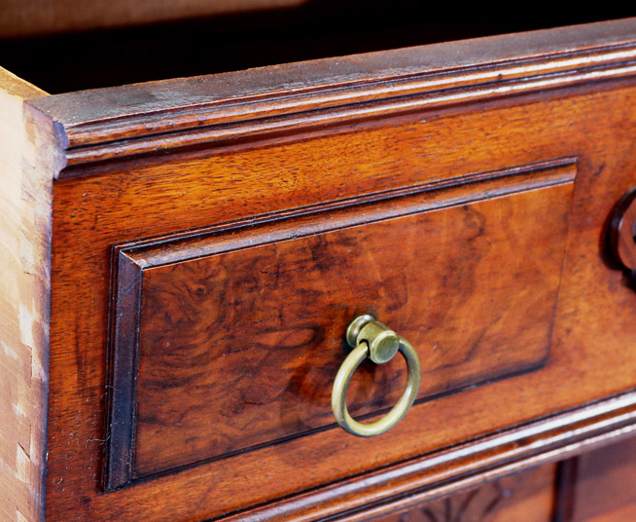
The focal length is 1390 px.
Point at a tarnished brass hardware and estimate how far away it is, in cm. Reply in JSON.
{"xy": [379, 354], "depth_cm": 59.3}
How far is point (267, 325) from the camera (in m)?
0.586
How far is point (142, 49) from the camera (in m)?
0.762
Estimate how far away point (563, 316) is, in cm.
68.7
